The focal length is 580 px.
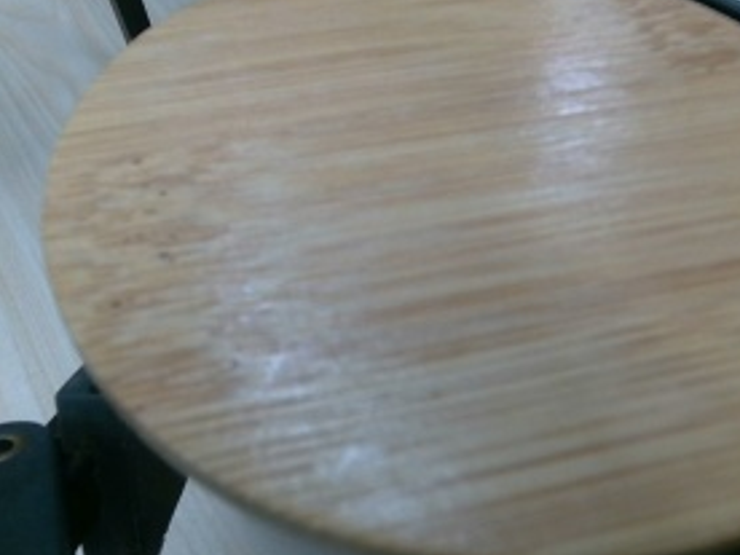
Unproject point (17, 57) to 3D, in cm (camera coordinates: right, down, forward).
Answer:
(-15.4, -9.6, 24.9)

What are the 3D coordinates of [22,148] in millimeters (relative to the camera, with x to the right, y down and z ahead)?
(-131, -49, 215)

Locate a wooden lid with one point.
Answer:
[481, 248]

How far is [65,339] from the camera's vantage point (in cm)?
16.7

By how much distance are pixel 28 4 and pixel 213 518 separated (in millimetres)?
266

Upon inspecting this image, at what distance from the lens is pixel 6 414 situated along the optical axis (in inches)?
6.04

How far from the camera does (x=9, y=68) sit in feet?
0.80

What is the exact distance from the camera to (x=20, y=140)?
0.22 metres

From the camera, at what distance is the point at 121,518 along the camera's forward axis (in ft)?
0.22

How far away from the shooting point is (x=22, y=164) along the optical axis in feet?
0.69

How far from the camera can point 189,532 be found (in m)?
0.14

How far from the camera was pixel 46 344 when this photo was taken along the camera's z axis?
0.17 m
